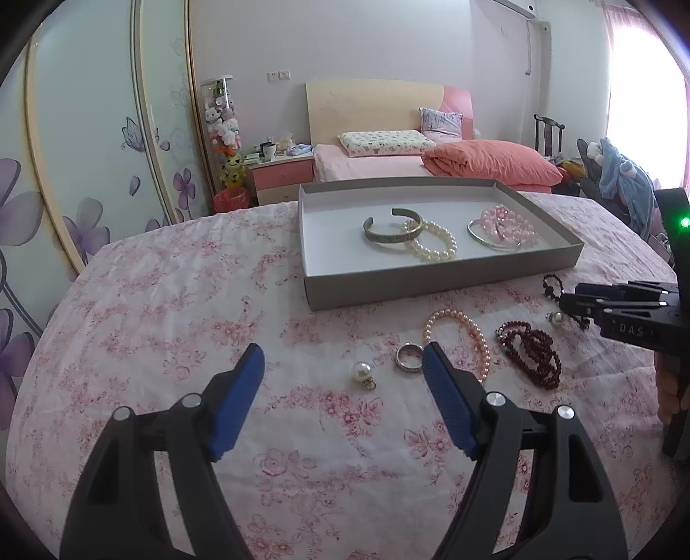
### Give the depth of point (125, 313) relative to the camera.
21.1 cm

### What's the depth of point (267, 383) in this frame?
16.1 cm

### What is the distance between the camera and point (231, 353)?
18.0 cm

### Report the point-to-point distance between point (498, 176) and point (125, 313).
137.9 cm

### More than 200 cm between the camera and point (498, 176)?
nope

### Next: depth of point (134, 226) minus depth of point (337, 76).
-74.0 cm

